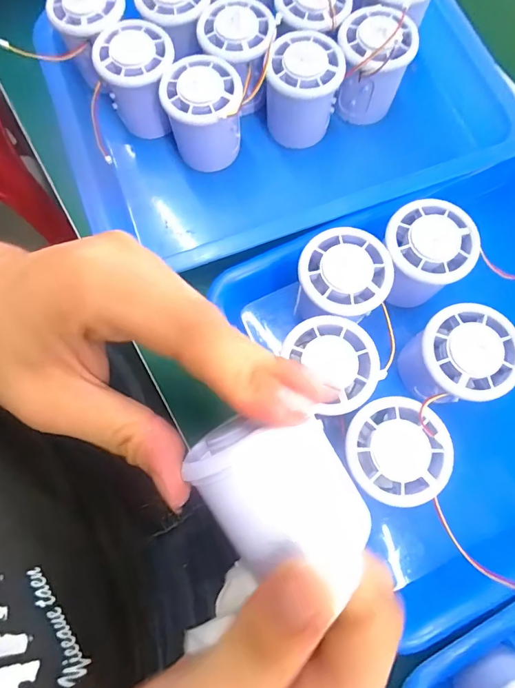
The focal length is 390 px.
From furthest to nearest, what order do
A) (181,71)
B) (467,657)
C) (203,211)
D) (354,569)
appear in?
(203,211) → (181,71) → (467,657) → (354,569)

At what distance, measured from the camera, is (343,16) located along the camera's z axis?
0.283m

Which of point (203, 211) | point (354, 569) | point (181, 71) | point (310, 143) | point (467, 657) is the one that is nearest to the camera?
point (354, 569)

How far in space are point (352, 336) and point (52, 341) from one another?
156 mm

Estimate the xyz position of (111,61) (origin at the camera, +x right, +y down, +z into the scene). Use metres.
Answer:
(-0.102, -0.197, 0.274)

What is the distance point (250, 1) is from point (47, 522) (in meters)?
0.398

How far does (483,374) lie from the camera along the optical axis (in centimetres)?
22.1

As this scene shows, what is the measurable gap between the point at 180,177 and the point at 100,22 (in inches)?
4.63

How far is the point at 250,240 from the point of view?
0.269 meters

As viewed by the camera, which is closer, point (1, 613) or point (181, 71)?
point (1, 613)

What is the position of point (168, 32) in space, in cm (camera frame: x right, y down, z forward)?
(-6.5, -22.7, 28.7)

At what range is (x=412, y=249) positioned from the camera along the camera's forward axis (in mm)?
239

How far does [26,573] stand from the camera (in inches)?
9.67

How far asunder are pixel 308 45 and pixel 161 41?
104 mm

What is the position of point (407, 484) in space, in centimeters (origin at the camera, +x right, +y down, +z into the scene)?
(8.0, 7.5, 20.9)

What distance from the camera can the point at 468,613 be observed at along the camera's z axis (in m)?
0.220

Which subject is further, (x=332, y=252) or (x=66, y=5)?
(x=66, y=5)

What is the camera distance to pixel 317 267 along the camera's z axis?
0.239 m

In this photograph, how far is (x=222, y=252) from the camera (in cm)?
27.0

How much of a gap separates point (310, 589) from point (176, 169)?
0.338 m

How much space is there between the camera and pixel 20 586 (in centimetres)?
24.0

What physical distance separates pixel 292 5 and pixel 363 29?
0.055m

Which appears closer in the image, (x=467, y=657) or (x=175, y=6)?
(x=467, y=657)
